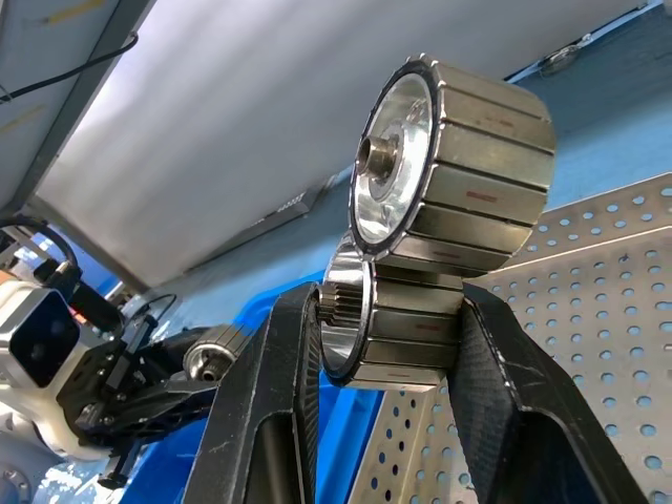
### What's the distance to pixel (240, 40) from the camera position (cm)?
Approx. 66.3 cm

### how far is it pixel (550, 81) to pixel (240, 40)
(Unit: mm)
Approx. 462 mm

